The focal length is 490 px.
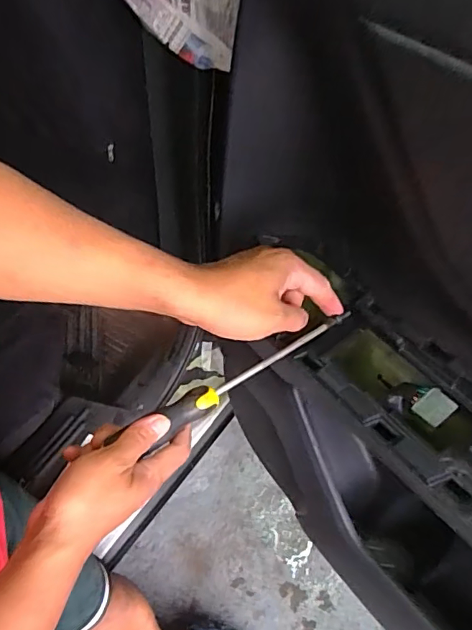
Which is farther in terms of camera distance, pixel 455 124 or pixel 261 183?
pixel 261 183

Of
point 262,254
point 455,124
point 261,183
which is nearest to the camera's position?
point 455,124

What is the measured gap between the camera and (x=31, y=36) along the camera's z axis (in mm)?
647

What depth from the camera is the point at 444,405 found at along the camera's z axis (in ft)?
1.289

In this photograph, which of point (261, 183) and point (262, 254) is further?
point (261, 183)

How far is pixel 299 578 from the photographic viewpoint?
1.113 m

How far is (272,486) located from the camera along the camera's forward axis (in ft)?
4.083

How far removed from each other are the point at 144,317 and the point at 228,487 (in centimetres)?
50.3

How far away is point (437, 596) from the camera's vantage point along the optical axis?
1.891ft

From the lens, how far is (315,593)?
43.10 inches

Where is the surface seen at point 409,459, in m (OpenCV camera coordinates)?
(0.136, 0.126, 0.419)

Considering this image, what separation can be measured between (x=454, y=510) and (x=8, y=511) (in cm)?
42.2

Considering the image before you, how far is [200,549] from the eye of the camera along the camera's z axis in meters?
1.131

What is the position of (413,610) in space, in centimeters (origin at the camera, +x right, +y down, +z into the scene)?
(20.4, 35.1, 56.2)

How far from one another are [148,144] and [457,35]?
0.478 meters

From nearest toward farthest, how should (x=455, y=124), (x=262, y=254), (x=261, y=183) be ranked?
(x=455, y=124), (x=262, y=254), (x=261, y=183)

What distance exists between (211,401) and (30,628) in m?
0.231

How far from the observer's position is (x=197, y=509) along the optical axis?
3.918 feet

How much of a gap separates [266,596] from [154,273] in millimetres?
983

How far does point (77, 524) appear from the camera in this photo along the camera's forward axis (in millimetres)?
316

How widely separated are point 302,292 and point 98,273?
0.608 ft

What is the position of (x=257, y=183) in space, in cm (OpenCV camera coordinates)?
(1.2, -12.1, 55.4)
